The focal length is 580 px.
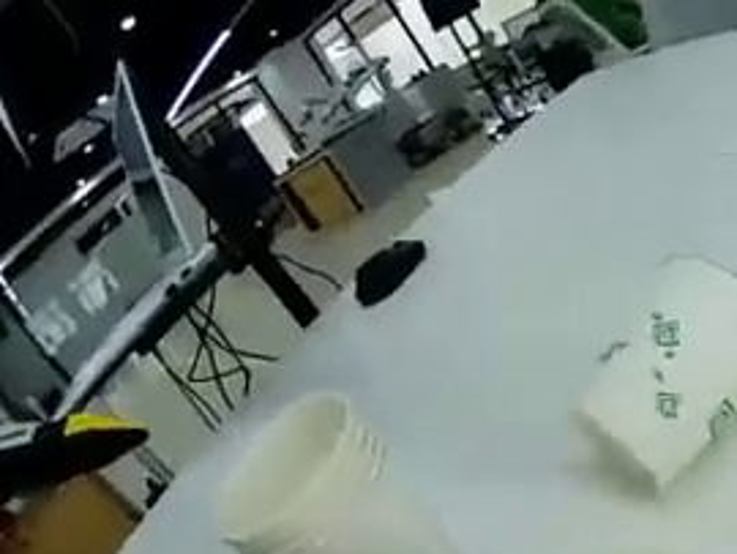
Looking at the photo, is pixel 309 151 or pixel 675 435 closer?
pixel 675 435

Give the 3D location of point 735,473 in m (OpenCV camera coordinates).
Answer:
(0.147, 0.076, 0.187)

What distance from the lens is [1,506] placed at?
28.8cm

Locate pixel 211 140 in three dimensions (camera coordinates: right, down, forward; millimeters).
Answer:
(-1684, -1467, 5836)

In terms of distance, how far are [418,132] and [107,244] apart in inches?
133.87

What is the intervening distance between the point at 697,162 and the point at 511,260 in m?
0.197

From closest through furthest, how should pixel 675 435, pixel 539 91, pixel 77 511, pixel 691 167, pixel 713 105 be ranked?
pixel 675 435
pixel 691 167
pixel 713 105
pixel 77 511
pixel 539 91

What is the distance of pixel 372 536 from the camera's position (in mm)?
190

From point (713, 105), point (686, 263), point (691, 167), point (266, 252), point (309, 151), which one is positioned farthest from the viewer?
point (309, 151)

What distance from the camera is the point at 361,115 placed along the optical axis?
535.3 centimetres

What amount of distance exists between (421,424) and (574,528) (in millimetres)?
159

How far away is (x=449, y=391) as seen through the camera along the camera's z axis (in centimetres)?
38.2

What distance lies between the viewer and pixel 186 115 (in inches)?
227.80

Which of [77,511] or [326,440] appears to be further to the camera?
[77,511]

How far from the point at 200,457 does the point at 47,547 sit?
1506mm

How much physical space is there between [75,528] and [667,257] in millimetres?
1945

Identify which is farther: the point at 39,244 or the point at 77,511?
the point at 39,244

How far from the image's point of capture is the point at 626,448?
191 millimetres

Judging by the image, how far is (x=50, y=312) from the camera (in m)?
5.418

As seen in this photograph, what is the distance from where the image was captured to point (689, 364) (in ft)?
0.619

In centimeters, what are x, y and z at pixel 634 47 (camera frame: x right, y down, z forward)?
(96.7, -93.5, 193.8)

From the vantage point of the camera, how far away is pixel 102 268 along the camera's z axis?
5679 millimetres

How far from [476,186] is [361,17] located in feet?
18.803
